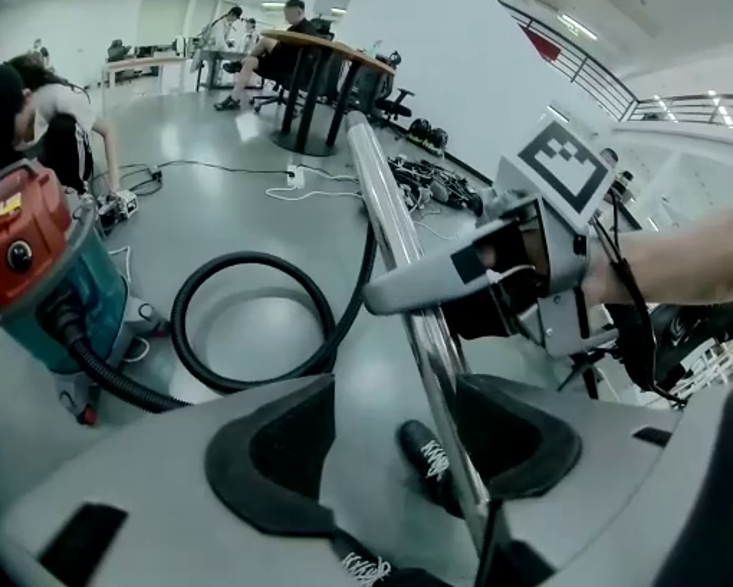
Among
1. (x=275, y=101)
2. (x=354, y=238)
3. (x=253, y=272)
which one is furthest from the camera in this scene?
(x=275, y=101)

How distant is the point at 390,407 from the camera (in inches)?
23.61

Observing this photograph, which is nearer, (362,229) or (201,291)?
(201,291)

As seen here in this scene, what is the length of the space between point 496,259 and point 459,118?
402.9 centimetres

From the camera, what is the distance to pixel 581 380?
83.1 centimetres

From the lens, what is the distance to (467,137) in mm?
2812

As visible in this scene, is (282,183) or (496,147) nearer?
(282,183)

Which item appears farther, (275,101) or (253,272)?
(275,101)

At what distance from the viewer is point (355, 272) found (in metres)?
0.871

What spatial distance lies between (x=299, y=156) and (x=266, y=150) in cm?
23.5

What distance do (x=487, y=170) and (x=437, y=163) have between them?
1.223 m

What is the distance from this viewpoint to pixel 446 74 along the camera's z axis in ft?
7.352

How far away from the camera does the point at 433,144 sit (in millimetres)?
2859

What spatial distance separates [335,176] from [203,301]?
3.684 feet

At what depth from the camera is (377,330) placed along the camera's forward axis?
2.453ft

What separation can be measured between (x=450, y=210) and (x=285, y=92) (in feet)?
7.665

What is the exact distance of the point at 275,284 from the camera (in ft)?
2.355

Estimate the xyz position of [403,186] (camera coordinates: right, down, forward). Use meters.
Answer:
(0.217, -0.664, 1.226)

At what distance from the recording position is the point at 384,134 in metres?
2.686

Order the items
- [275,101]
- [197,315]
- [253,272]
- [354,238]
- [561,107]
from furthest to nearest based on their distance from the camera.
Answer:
[561,107] > [275,101] > [354,238] > [253,272] > [197,315]

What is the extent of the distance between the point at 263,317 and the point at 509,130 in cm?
419.3

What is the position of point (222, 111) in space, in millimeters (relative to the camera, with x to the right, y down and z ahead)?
(-1491, -1712, 1521)

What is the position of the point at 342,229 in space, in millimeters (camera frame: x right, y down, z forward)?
(-117, -304, 1009)
